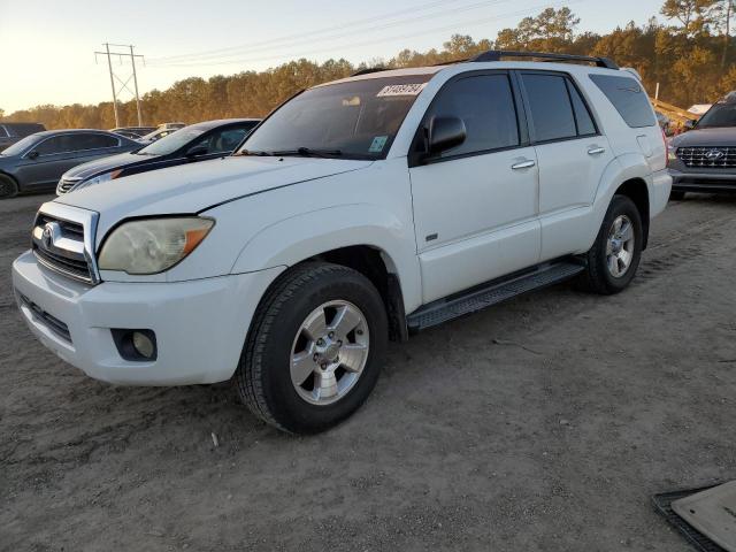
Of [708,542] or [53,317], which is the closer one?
[708,542]

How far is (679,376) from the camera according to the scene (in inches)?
133

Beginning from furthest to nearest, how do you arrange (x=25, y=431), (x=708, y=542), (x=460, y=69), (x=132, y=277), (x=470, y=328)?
(x=470, y=328), (x=460, y=69), (x=25, y=431), (x=132, y=277), (x=708, y=542)

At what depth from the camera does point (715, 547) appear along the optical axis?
2.05 m

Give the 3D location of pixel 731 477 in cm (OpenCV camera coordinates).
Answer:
(154, 86, 245)

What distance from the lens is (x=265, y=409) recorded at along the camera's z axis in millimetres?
2672

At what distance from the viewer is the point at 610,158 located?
14.8 feet

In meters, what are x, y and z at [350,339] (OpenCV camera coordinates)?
(-0.09, 0.34, 3.04)

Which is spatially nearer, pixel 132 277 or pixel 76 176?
pixel 132 277

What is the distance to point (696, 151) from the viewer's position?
29.7ft

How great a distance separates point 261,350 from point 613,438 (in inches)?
67.7

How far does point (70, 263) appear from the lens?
2.70m

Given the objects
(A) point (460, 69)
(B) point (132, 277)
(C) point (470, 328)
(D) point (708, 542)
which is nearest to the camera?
(D) point (708, 542)

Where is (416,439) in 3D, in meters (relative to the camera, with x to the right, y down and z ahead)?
(0.24, 0.80, 2.81)

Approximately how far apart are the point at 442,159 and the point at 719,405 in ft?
6.48

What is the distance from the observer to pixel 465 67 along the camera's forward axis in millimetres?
3580

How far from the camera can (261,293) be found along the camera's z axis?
2541 millimetres

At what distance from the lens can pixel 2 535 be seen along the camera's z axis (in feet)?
7.38

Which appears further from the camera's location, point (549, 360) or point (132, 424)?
point (549, 360)

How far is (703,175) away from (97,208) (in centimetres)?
910

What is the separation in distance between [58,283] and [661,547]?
2768 mm

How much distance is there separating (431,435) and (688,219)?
22.8ft

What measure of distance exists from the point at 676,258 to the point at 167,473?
5472 millimetres
